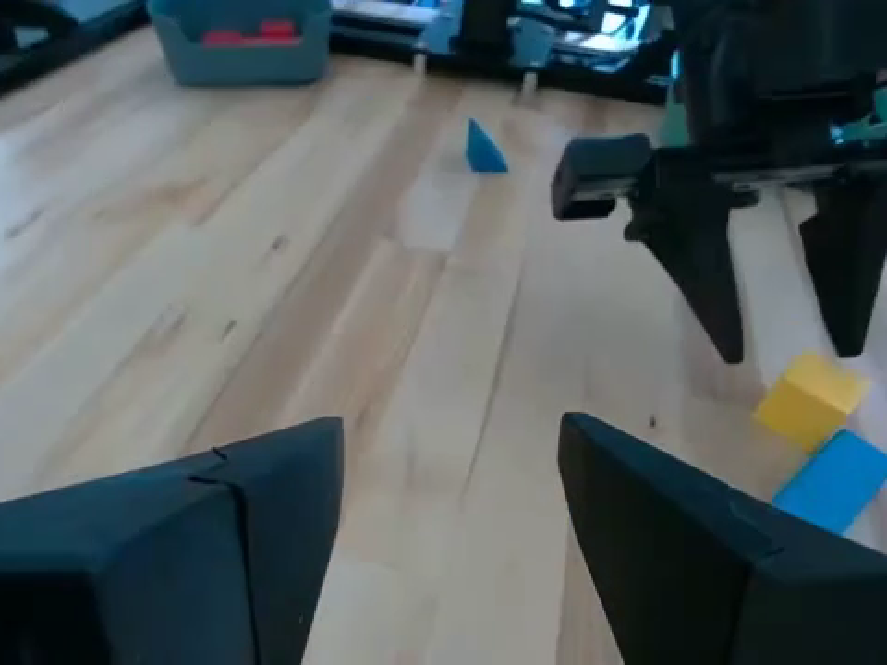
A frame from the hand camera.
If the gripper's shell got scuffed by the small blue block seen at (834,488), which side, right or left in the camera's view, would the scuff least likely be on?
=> left
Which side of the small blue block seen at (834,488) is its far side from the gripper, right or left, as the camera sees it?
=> right
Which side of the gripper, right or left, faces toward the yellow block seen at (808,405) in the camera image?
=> right
